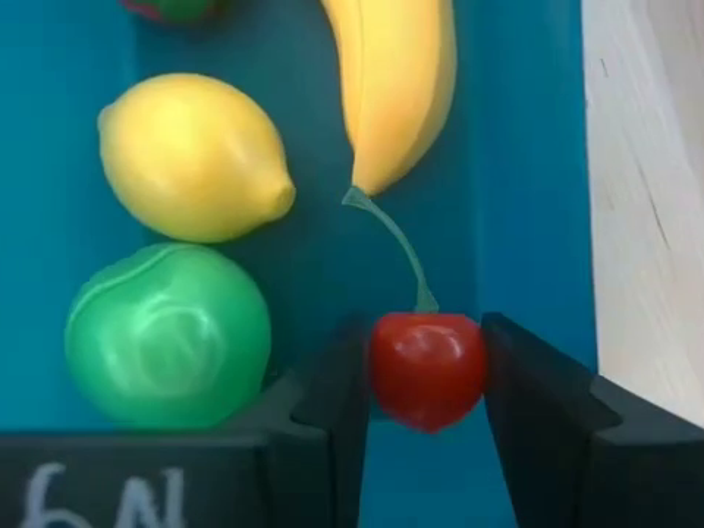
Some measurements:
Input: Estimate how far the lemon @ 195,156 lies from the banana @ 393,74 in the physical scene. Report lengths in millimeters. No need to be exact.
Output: Approx. 53 mm.
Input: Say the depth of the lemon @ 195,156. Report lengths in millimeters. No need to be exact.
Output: Approx. 114 mm.
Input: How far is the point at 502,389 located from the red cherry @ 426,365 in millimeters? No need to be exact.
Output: Approx. 15 mm.
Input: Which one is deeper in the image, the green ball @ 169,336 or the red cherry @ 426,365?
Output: The green ball.
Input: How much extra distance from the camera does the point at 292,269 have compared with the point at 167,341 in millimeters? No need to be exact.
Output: Approx. 40 mm.
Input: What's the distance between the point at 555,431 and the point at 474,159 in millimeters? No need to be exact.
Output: Approx. 97 mm.
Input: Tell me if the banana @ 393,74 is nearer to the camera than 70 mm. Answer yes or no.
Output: No.
